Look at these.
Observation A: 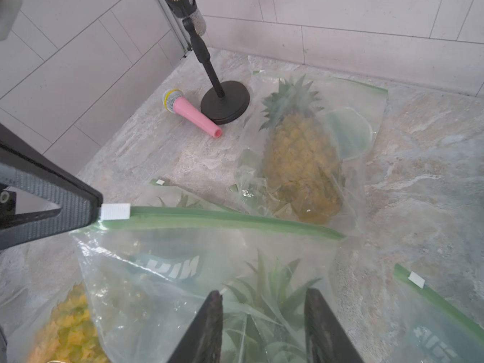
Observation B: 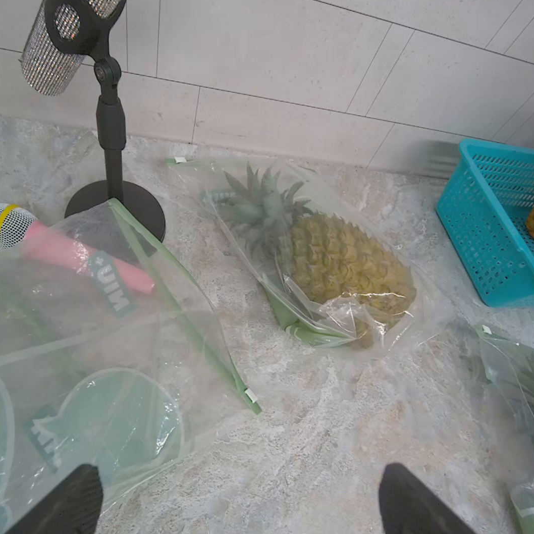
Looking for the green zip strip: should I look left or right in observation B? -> left
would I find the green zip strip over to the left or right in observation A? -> right
